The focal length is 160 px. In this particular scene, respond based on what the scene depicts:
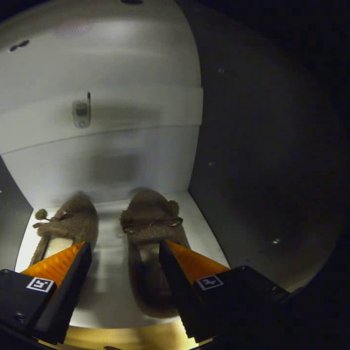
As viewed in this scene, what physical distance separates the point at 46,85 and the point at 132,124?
14.2 centimetres

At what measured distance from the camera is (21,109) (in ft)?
0.408

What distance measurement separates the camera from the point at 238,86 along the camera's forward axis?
142 mm

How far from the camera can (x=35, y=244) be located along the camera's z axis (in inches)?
6.78

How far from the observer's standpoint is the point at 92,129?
19.5cm

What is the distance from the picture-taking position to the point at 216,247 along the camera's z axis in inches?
9.30

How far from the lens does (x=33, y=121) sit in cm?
14.7

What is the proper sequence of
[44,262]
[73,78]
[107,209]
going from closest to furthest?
[44,262], [73,78], [107,209]

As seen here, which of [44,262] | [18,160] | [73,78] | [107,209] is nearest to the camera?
[44,262]

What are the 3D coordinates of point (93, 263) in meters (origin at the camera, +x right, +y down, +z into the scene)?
(-0.108, 0.150, 0.176)

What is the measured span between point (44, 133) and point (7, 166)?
0.116 m

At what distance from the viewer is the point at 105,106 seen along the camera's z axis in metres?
0.181

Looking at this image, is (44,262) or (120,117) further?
(120,117)

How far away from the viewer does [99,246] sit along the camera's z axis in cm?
20.4

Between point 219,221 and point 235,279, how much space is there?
0.585 ft

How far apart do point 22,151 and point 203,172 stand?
12.14 inches

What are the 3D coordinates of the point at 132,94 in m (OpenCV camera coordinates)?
(-0.048, -0.125, 0.184)

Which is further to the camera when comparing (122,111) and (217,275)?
(122,111)

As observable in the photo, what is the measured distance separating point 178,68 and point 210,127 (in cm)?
10.8

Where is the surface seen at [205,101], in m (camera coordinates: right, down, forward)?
(0.054, -0.123, 0.215)

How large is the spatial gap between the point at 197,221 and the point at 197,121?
194 millimetres

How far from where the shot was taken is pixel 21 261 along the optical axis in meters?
0.130

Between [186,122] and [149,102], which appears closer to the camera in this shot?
[149,102]
